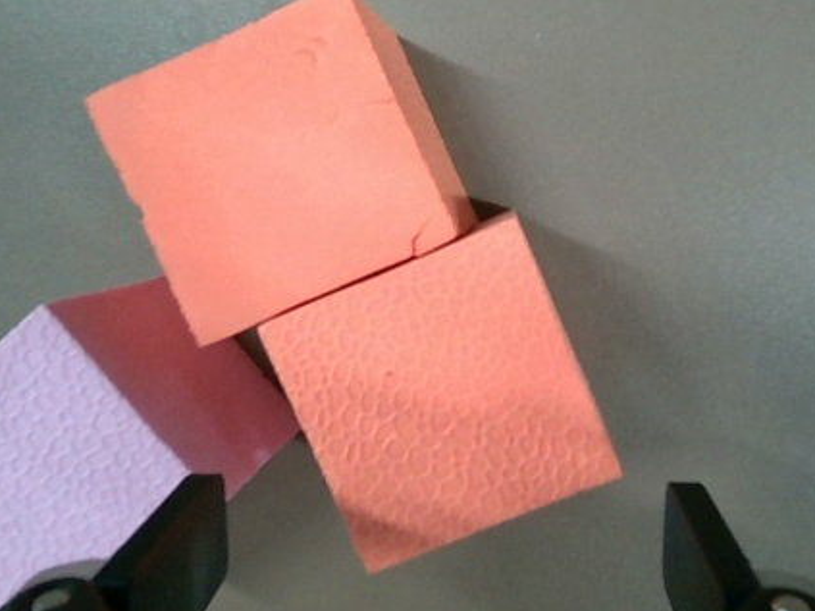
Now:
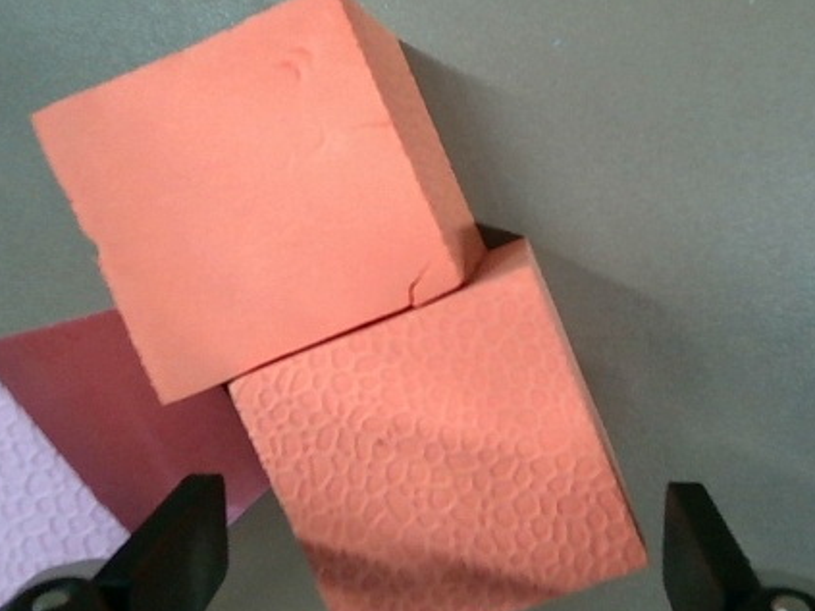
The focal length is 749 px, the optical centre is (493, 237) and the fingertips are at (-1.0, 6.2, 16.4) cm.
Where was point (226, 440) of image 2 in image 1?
[257, 387]
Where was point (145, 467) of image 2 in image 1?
[190, 409]
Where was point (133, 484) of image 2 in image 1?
[186, 422]
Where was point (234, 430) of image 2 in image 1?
[262, 379]
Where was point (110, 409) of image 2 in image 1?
[158, 360]
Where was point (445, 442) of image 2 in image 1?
[446, 372]
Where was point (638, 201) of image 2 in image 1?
[613, 175]
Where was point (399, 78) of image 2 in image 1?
[400, 66]
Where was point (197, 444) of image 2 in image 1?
[235, 389]
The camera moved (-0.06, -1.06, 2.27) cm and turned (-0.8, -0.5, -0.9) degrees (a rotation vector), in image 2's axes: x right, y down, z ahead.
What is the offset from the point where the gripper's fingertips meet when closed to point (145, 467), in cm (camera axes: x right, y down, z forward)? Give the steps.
Match in image 1: (190, 409)
Lens distortion: small
Corrected for the turn = (190, 409) rotated by (0.8, 0.5, 0.9) degrees = (196, 393)
Parallax in y = 393 - 467 = -74 px
Pixels from centre = 393 - 237 = 156 px
Depth = (focal length * move down - pixels from centre * move ahead) / parallax = (749 * (-1.06) - 156 * 2.27) / (-74) = (-793.94 - 354.12) / (-74) = -1148.06 / (-74) = 15.5 cm
Right of the camera = (x - centre x) * depth / focal length = (145 - 493) * 15.5 / 749 = -7.2 cm
Down from the camera = (y - centre y) * depth / focal length = (467 - 237) * 15.5 / 749 = 4.8 cm
Offset = (right, down, depth) - fingertips = (-7.2, 4.8, 15.5) - (-1.0, 6.2, 16.4) = (-6.2, -1.4, -0.9) cm
Would the fingertips close on that exact spot? no
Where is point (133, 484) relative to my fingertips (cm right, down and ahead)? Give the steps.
Match in image 1: (186, 422)
Lens distortion: small
Corrected for the turn = (186, 422) rotated by (0.8, 0.5, 0.9) degrees = (192, 406)
Parallax in y = 406 - 484 = -78 px
Pixels from centre = 406 - 237 = 169 px
Depth = (focal length * move down - pixels from centre * move ahead) / parallax = (749 * (-1.06) - 169 * 2.27) / (-78) = (-793.94 - 383.63) / (-78) = -1177.57 / (-78) = 15.1 cm
Right of the camera = (x - centre x) * depth / focal length = (133 - 493) * 15.1 / 749 = -7.3 cm
Down from the camera = (y - centre y) * depth / focal length = (484 - 237) * 15.1 / 749 = 5.0 cm
Offset = (right, down, depth) - fingertips = (-7.3, 5.0, 15.1) - (-1.0, 6.2, 16.4) = (-6.3, -1.2, -1.3) cm
Would the fingertips close on that exact spot? no
